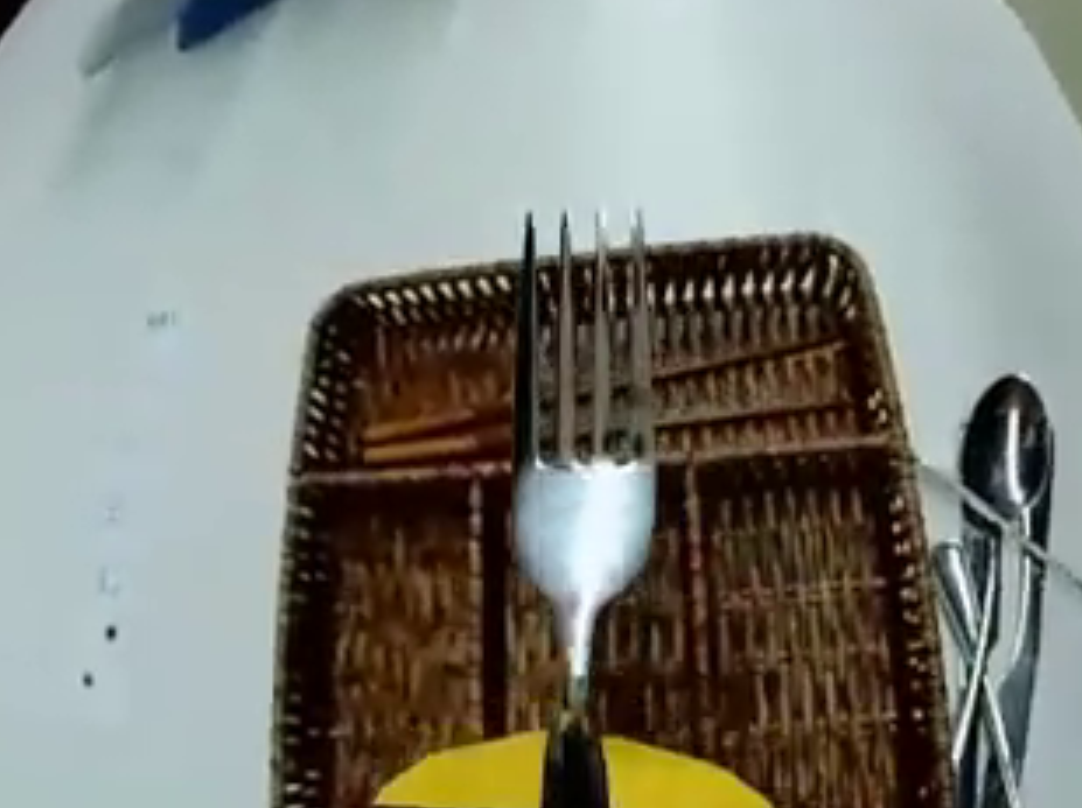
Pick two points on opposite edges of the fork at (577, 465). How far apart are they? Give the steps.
Physical span ~ 2.3 cm
Edges: (516, 465), (653, 465)
Span in pixels = 653 - 516 = 137 px
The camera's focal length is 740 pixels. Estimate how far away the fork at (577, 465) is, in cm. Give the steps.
Depth = focal length * physical span / span in pixels = 740 * 2.3 / 137 = 12.4 cm
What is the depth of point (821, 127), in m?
0.40
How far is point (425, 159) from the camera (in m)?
0.44
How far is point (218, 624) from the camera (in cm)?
32.7
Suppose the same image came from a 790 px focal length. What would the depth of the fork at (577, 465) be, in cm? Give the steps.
Depth = focal length * physical span / span in pixels = 790 * 2.3 / 137 = 13.3 cm
